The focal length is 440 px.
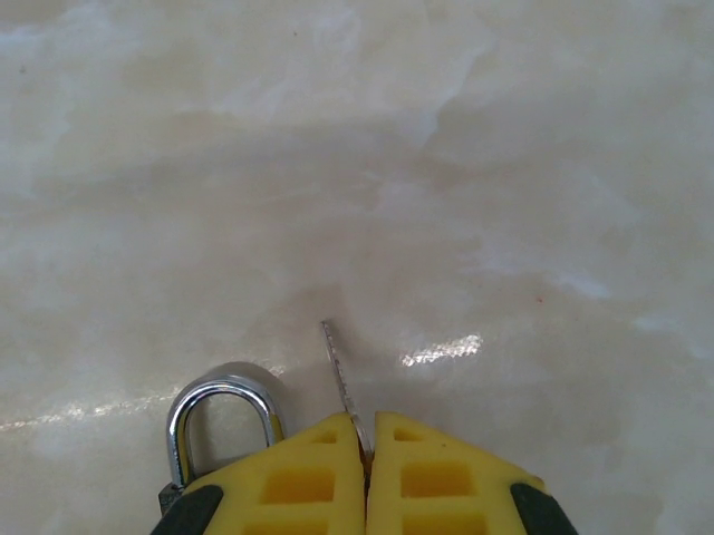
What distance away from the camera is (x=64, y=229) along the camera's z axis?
0.106 m

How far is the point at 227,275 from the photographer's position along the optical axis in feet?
0.350

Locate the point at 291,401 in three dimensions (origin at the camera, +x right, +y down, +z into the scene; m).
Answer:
(-0.016, 0.031, 0.105)

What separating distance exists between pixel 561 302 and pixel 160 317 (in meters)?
0.099

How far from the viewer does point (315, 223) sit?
0.108 meters

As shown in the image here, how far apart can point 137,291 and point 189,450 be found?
0.131 feet

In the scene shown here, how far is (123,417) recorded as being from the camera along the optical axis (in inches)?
4.11

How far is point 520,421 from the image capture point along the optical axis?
0.107 m

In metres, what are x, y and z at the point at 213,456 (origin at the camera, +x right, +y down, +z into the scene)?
(-0.034, 0.044, 0.104)

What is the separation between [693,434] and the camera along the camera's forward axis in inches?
4.24

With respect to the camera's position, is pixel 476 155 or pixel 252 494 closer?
pixel 252 494

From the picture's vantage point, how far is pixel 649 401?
0.354 ft

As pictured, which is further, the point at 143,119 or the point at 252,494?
the point at 143,119

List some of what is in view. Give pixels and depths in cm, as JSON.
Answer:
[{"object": "small silver-shackled padlock", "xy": [224, 382], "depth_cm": 10.2}, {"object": "thin pale-metal key", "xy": [337, 369], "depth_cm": 10.4}]

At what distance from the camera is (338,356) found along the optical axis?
106 millimetres

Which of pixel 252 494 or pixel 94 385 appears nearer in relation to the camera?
pixel 252 494

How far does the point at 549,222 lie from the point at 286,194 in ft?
0.216

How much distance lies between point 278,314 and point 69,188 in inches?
2.36
